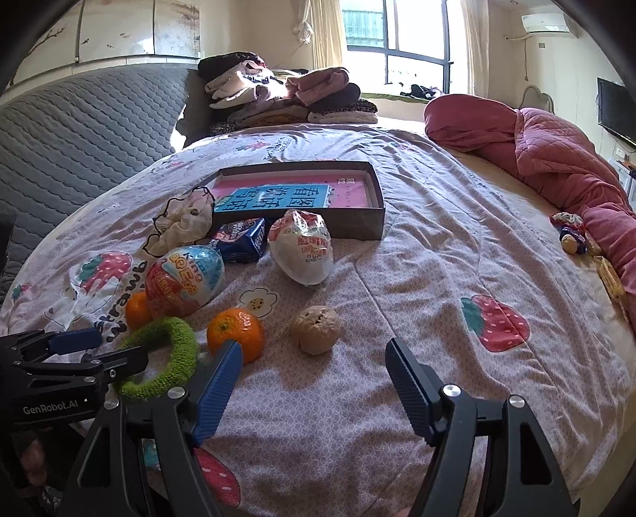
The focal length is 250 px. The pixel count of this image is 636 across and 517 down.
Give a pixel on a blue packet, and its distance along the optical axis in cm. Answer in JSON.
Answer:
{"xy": [241, 239], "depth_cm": 21.7}

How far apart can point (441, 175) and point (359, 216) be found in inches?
13.50

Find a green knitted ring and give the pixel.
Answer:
[185, 338]

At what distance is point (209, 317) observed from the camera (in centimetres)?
18.2

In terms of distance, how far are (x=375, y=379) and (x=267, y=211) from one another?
0.197m

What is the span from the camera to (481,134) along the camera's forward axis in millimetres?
579

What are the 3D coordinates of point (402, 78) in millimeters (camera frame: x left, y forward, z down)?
(-1198, 2359, -2760)

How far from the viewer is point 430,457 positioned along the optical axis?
0.097 metres

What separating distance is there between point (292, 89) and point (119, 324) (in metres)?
1.439

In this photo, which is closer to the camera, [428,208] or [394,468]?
[394,468]

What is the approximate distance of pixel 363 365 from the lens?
150mm

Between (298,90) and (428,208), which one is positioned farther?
(298,90)

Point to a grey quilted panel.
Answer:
[80,119]

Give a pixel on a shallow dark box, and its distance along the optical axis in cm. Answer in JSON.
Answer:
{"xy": [374, 223], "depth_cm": 24.9}

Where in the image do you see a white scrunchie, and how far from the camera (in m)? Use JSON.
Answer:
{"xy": [183, 223], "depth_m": 0.211}

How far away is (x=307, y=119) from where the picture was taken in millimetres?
1162

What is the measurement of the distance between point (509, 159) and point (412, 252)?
26.48 inches

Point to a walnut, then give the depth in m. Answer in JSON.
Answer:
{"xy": [317, 329], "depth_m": 0.152}

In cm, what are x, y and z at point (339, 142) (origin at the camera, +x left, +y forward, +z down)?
(-7.2, 64.4, -40.5)

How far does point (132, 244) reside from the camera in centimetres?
29.4

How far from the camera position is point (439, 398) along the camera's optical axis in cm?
6.8

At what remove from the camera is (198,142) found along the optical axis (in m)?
0.909

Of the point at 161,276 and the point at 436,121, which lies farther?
the point at 436,121
